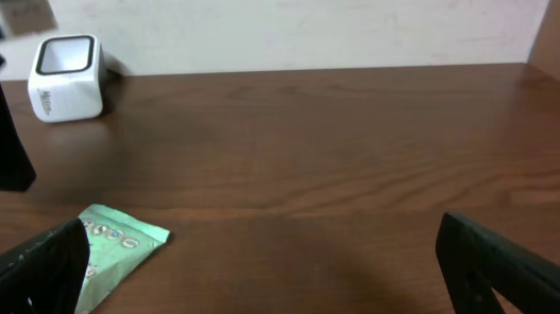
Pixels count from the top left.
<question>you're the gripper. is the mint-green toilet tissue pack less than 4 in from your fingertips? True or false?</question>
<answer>false</answer>
